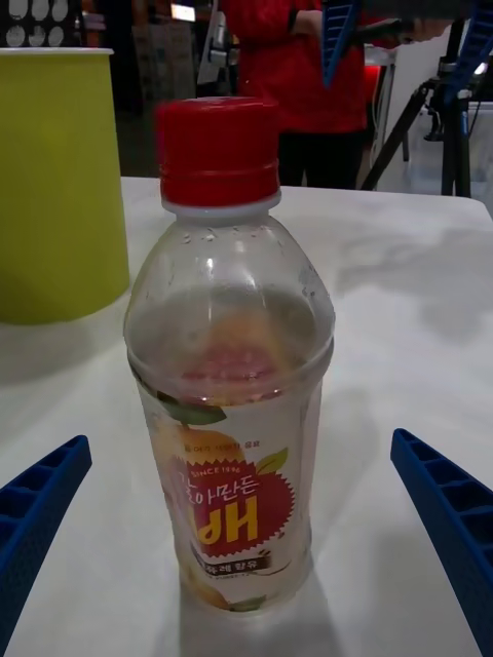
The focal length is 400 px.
### From the camera's viewpoint, is pixel [163, 622] closer in than the yellow-orange label seen at [238, 505]?
no

### Farther one, pixel [306, 609] or pixel [78, 334]?
I think pixel [78, 334].

### in the picture how much farther away pixel [275, 60] is than pixel [59, 162]
Roughly 27.1 inches.

### Pixel [249, 73] is how far from the camera?
Somewhere near 42.2 inches.

